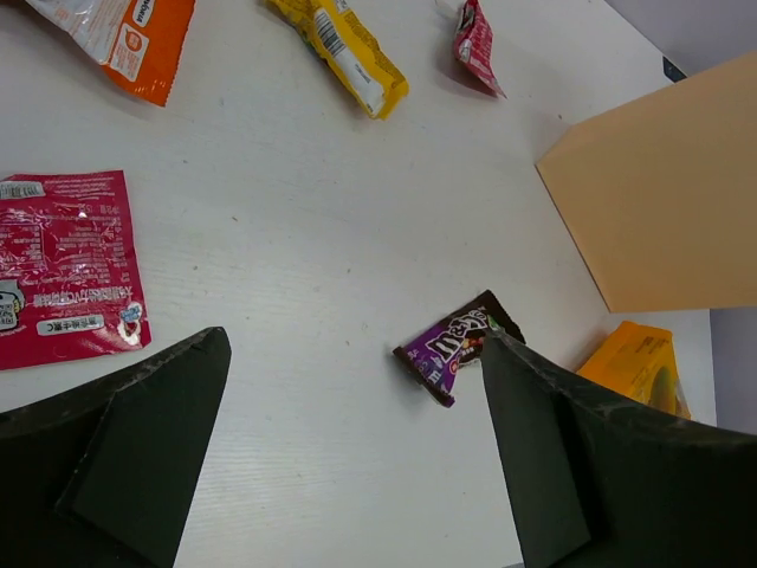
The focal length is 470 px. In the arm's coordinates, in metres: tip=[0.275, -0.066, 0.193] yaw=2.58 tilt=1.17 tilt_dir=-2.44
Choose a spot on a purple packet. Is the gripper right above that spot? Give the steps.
Purple packet: pixel (451, 346)
Where the gripper would land: (199, 358)
Gap right in the picture ≈ 0.189 m
Gap up in the picture ≈ 0.013 m
Picture right, in the arm's axes = (cos(yaw), sin(yaw)) = (cos(2.58), sin(2.58)) = (-0.846, 0.533)
Picture up, in the arm's axes = (-sin(yaw), cos(yaw)) = (-0.533, -0.846)
Move = gap right × picture right + gap up × picture up = 0.189 × (-0.846, 0.533) + 0.013 × (-0.533, -0.846) = (-0.167, 0.090) m
New position = tip + move = (0.275, -0.066) + (-0.167, 0.090) = (0.108, 0.024) m
Distance to move = √((-0.167)² + 0.090²) = 0.190 m
Lined up (within 0.02 m)? 0.190 ≥ 0.02, so no
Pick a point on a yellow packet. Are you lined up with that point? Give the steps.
Yellow packet: pixel (329, 26)
Where the gripper would land: (199, 358)
Gap right in the picture ≈ 0.066 m
Gap up in the picture ≈ 0.243 m
Picture right, in the arm's axes = (cos(yaw), sin(yaw)) = (cos(2.58), sin(2.58)) = (-0.846, 0.533)
Picture up, in the arm's axes = (-sin(yaw), cos(yaw)) = (-0.533, -0.846)
Move = gap right × picture right + gap up × picture up = 0.066 × (-0.846, 0.533) + 0.243 × (-0.533, -0.846) = (-0.185, -0.170) m
New position = tip + move = (0.275, -0.066) + (-0.185, -0.170) = (0.090, -0.236) m
Distance to move = √((-0.185)² + (-0.170)²) = 0.251 m
Lined up (within 0.02 m)? 0.251 ≥ 0.02, so no
